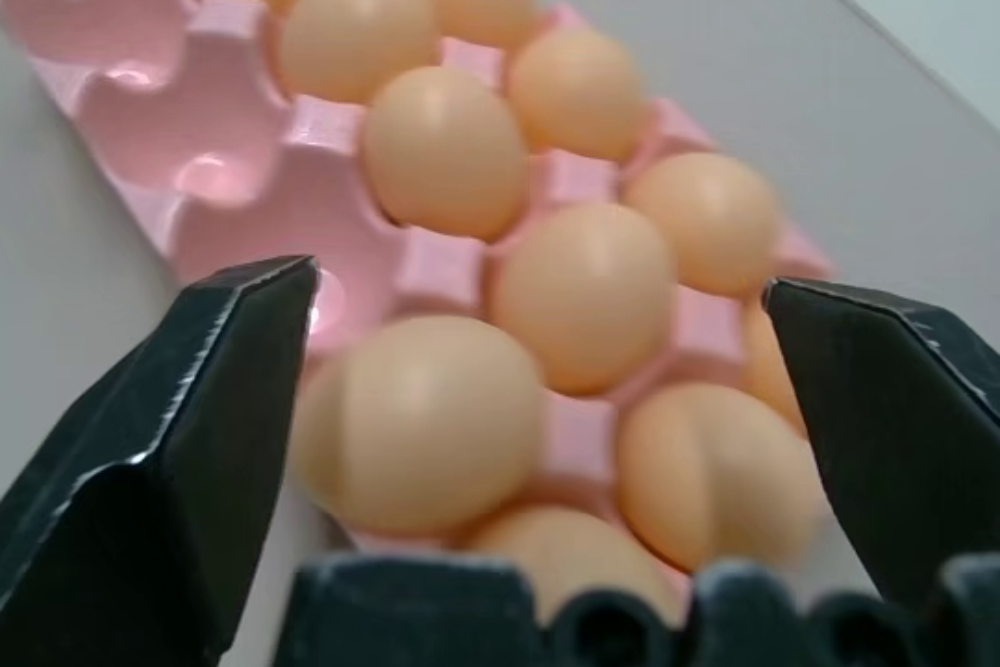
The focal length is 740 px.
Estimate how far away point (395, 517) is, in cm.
13.1
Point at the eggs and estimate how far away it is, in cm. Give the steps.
Pixel: (447, 151)
Edge pixels: (359, 135), (531, 162)
Apparent size = √((531 − 359)² + (162 − 135)²) = 174 px
Actual size ≈ 4.2 cm
Distance from the camera = focal length × actual size / apparent size = 740 × 4.2 / 174 = 17.9 cm
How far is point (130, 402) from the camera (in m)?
0.061
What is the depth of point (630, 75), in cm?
19.7
